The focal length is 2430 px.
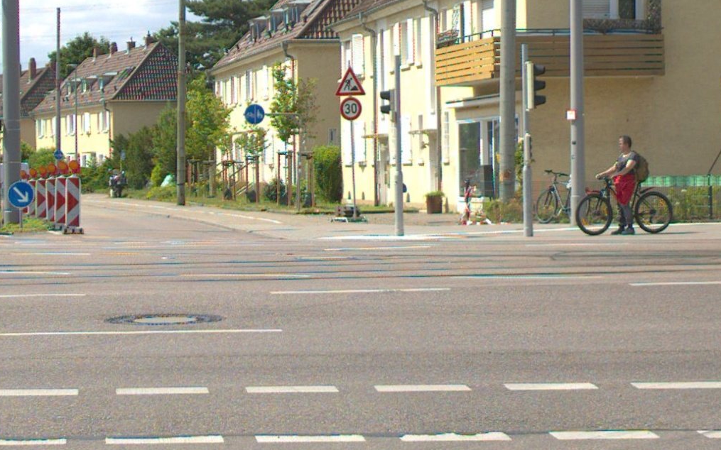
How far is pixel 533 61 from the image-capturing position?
54143 millimetres

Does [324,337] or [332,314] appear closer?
[324,337]

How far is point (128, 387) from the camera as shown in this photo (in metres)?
13.3

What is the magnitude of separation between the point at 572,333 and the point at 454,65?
180 ft

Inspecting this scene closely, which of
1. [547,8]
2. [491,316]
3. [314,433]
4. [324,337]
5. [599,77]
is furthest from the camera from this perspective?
[547,8]

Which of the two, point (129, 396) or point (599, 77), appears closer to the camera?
point (129, 396)

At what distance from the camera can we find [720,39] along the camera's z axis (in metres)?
59.9

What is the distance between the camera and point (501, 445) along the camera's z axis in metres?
11.3

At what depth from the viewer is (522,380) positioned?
1374cm

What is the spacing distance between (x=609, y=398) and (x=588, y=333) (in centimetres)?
327

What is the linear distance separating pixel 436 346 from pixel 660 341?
1.45m

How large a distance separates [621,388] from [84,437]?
3.31m

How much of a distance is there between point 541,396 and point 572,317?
14.3ft

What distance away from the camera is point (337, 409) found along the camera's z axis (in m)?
12.4

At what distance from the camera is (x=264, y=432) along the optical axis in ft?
38.4

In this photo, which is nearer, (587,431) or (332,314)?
(587,431)

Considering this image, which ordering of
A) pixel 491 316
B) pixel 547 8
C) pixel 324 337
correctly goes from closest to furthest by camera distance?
pixel 324 337, pixel 491 316, pixel 547 8

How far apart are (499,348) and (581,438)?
380 centimetres

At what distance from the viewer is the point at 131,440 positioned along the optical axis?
1168 centimetres

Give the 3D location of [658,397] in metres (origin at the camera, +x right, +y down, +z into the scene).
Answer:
(1.57, 0.91, 12.96)

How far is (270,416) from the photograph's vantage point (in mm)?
12294

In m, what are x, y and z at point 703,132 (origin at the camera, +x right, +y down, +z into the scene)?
(8.39, -2.26, 59.93)

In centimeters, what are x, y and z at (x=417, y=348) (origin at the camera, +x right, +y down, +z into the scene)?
(36, 77, 1530)
